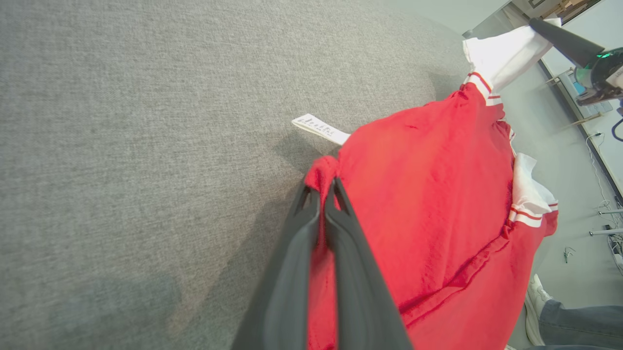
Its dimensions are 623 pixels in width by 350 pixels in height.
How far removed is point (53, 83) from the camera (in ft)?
0.34

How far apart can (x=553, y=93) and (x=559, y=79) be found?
17.0cm

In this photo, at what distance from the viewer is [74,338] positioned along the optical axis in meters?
0.08

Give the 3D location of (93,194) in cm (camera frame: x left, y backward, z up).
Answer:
(9.2, -9.7, -1.2)

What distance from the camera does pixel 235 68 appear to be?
0.512ft

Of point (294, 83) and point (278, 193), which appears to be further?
point (294, 83)

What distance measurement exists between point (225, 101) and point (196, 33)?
53 millimetres

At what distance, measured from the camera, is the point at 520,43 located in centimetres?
25.9

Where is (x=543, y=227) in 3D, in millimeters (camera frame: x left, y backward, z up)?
(-315, -306, -81)

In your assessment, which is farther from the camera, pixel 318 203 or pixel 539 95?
pixel 539 95

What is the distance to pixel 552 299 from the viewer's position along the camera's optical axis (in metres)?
0.81

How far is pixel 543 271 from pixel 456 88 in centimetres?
124.4

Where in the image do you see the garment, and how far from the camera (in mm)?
(437, 194), 208 mm

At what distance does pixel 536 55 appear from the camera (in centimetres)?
25.9

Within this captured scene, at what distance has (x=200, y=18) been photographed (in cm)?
15.7

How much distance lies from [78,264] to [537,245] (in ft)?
1.35

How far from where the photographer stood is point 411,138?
8.20 inches

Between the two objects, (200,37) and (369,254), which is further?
(200,37)
